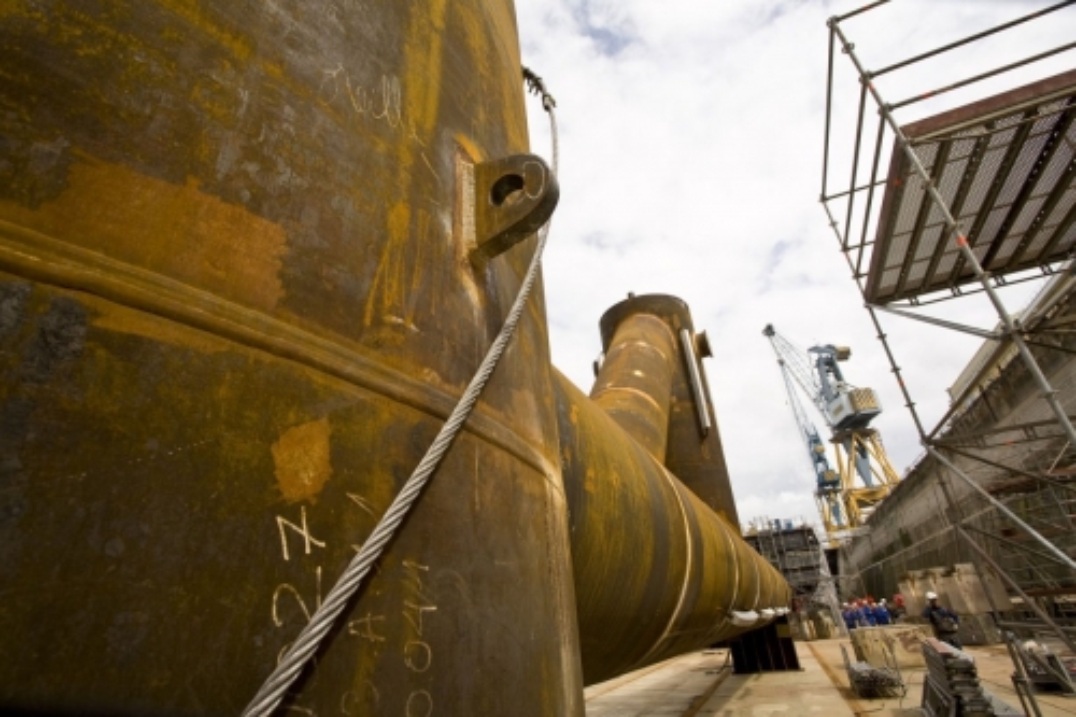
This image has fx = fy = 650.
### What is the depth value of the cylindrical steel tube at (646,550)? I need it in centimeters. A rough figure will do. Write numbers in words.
Three hundred ninety-one centimetres

